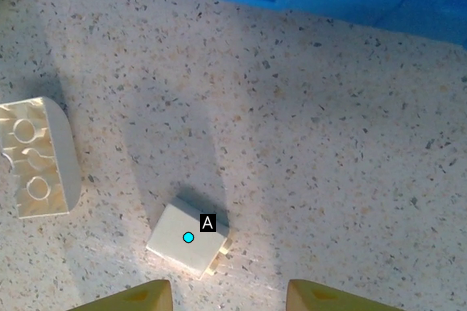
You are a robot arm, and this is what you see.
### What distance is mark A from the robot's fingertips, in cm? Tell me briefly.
Mark A is 8.7cm away.

